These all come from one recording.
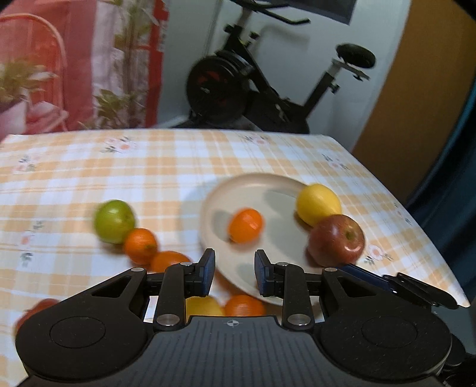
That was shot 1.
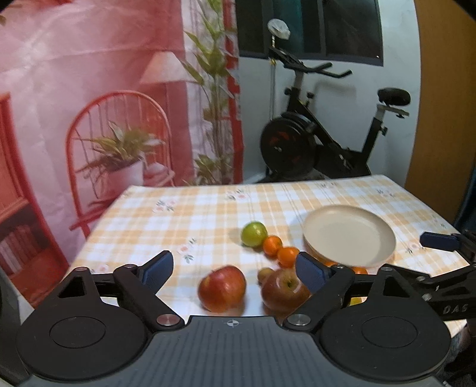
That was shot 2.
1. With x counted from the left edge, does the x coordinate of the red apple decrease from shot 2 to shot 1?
no
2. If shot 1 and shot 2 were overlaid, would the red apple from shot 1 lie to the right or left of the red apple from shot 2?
right
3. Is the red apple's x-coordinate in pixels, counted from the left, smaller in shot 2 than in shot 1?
yes
